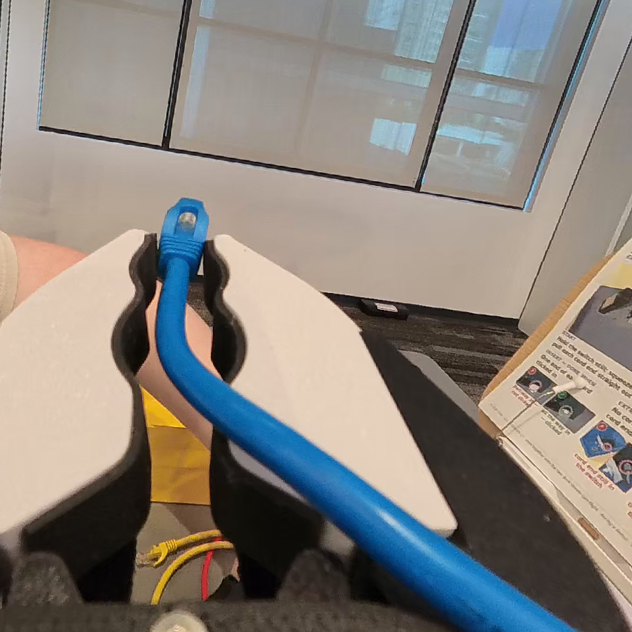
the point at (623,197) depth value (feet): 11.1
the point at (481,240) depth value (feet): 12.0
the point at (212,25) vs the point at (89,564) depth delta (feet): 8.8
the point at (212,25) / the point at (481,240) distance (feet): 6.8
the point at (199,152) depth (feet): 9.9
